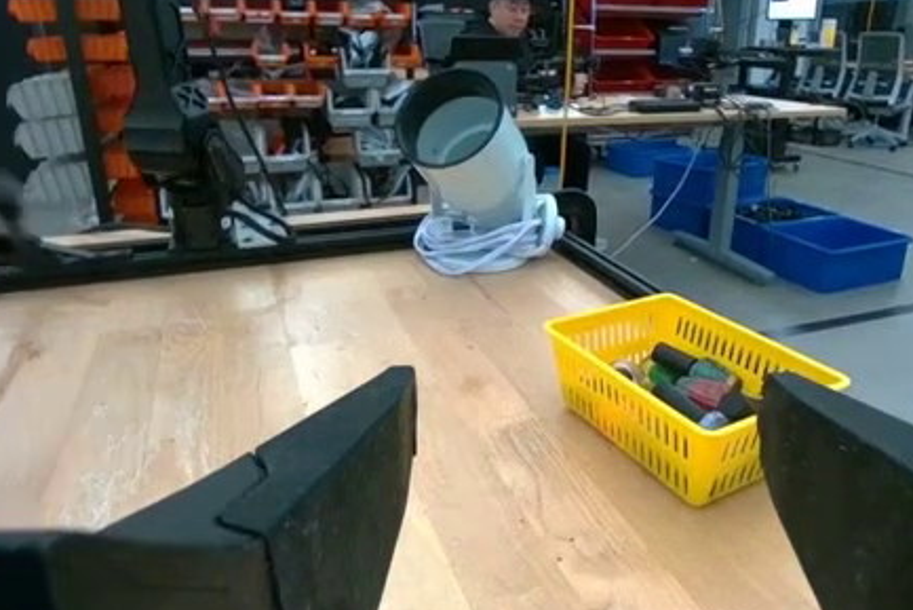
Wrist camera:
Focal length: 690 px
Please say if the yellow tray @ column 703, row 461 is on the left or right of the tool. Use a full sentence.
In this image, the yellow tray sits on the gripper's right.
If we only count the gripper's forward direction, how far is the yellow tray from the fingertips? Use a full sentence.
Looking down the gripper's axis, the fingertips are behind the yellow tray by 193 mm.
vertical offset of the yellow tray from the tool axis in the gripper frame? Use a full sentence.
To bring the jaws onto the yellow tray vertically in the wrist view, the gripper should travel 151 mm down.
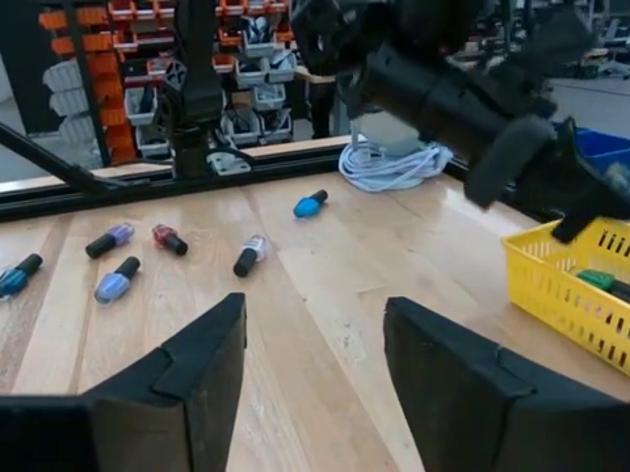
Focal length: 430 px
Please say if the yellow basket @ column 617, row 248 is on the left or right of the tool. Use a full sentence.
In this image, the yellow basket sits on the gripper's right.
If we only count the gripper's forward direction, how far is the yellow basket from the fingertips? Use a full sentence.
Looking down the gripper's axis, the fingertips are behind the yellow basket by 237 mm.
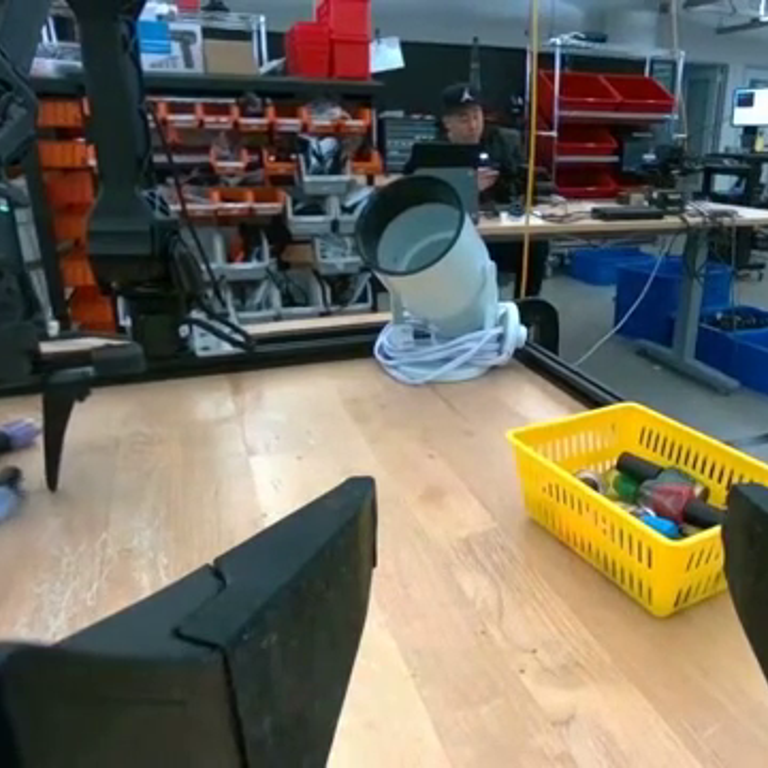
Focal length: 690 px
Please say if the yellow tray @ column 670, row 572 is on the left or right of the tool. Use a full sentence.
In this image, the yellow tray sits on the gripper's right.
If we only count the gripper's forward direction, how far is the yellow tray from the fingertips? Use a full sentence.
Looking down the gripper's axis, the fingertips are behind the yellow tray by 193 mm.
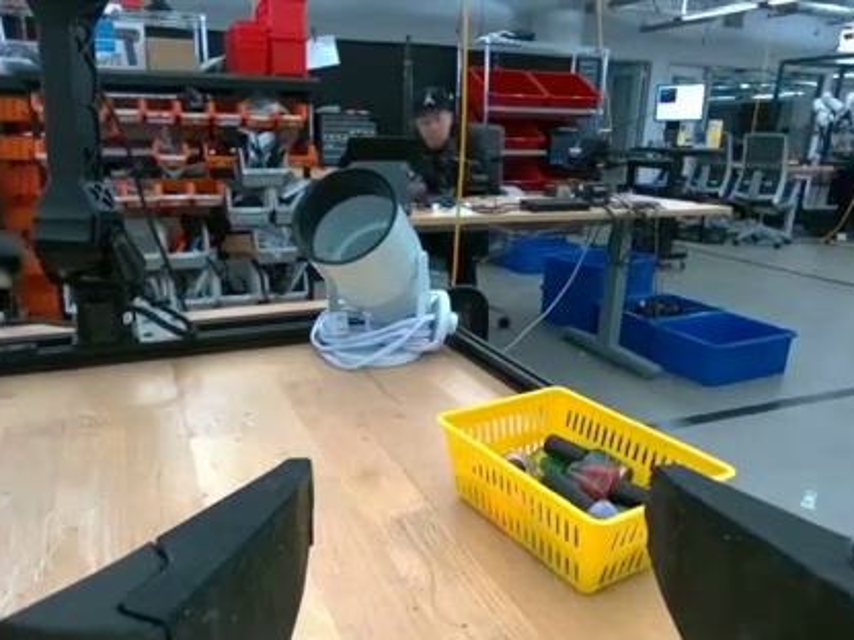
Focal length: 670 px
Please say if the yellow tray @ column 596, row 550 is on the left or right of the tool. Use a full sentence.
In this image, the yellow tray sits on the gripper's right.
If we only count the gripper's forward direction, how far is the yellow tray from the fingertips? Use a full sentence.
Looking down the gripper's axis, the fingertips are behind the yellow tray by 193 mm.
